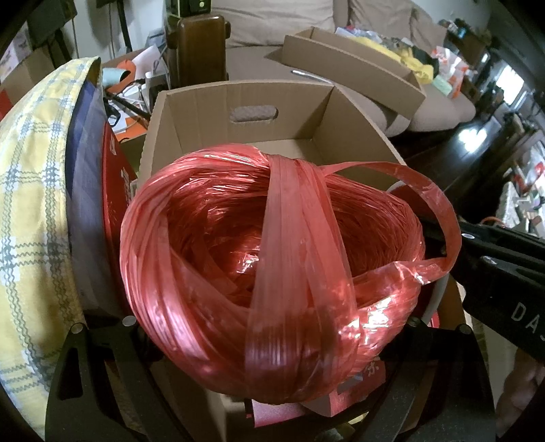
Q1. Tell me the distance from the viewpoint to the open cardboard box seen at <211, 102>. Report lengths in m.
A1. Approximately 0.229 m

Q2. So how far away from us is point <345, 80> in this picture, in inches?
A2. Approximately 15.9 in

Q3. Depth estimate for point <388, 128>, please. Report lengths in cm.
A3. Approximately 48.1 cm

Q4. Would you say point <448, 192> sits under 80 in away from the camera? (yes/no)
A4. Yes

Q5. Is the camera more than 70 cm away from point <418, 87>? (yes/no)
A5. No

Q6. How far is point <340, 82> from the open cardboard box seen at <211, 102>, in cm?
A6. Approximately 36.2 cm

